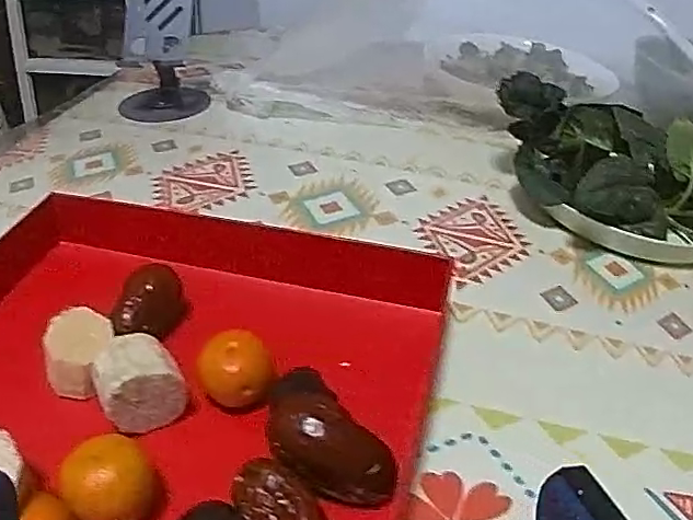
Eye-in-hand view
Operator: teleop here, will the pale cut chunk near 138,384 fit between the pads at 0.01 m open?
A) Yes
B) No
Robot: B) No
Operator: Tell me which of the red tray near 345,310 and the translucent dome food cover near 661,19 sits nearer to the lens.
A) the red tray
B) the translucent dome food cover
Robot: A) the red tray
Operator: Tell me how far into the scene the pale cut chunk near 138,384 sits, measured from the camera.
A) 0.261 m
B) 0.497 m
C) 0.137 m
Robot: A) 0.261 m
